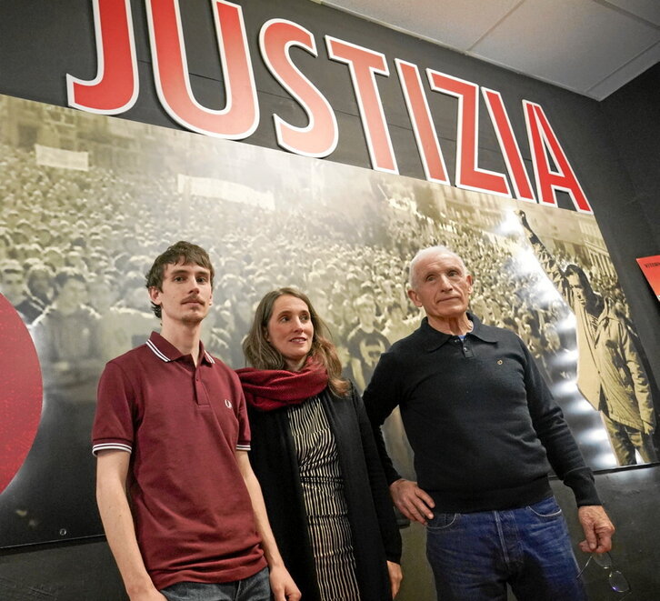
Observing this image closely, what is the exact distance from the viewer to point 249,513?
127 centimetres

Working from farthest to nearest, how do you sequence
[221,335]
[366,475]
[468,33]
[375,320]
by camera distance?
[468,33]
[375,320]
[221,335]
[366,475]

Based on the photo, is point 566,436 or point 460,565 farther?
point 566,436

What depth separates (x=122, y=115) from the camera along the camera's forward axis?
2020 millimetres

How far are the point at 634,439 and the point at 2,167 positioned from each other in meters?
2.89

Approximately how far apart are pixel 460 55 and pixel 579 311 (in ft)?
5.62

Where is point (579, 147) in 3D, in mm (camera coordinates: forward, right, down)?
(3539, 1618, -990)

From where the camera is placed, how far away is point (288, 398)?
1.51m

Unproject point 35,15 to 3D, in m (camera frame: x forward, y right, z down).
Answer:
(2.02, -1.09, -1.05)

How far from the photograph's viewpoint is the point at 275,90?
8.09 feet

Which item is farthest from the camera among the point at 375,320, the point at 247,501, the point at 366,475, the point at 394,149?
the point at 394,149

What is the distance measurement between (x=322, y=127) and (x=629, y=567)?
240 centimetres

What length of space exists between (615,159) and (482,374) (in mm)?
2789

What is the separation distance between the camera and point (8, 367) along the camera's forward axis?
1.53 m

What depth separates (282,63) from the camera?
2.53 m

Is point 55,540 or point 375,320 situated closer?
point 55,540

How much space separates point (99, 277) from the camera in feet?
5.72

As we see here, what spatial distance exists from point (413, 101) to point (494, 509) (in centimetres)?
217

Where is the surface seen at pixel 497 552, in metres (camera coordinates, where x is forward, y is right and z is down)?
(1.43, 0.44, 0.66)

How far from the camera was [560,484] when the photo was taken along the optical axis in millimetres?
2389

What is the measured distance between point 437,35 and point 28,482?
10.0 feet

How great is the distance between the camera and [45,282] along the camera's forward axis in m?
1.67

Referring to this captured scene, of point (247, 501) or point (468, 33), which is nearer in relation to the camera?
point (247, 501)
